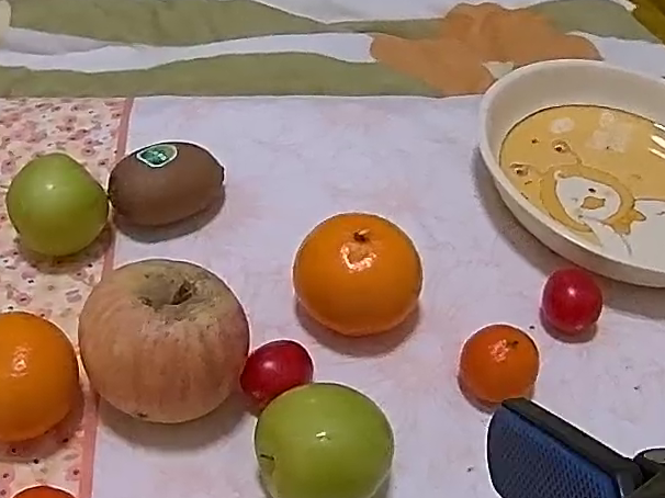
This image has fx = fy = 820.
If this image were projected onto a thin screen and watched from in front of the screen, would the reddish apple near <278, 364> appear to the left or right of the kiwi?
Right.
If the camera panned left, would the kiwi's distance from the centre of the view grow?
No.
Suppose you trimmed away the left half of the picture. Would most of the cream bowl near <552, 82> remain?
Yes.
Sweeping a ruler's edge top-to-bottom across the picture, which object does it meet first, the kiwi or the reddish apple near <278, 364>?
The kiwi.
